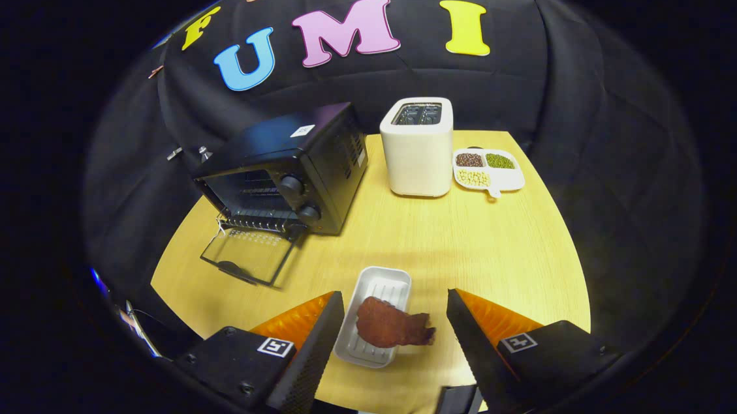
How far is the wooden table at (491, 246) located from the white pop-up toaster at (418, 150)? I need it in millimeters. Return JSON.

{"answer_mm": 209}

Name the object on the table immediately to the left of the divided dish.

A white pop-up toaster

Work out how far the white ribbed tray at (375, 291) is from the camera's viewpoint. I need it in millimeters. Return JSON.

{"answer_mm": 269}

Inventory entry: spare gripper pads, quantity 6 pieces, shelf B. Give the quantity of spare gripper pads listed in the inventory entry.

6 pieces

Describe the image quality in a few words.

Wide fisheye view with dark corners

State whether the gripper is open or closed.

The gripper is open.

Is pixel (431, 241) less than 200 mm away from where the picture was taken? Return JSON.

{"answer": false}

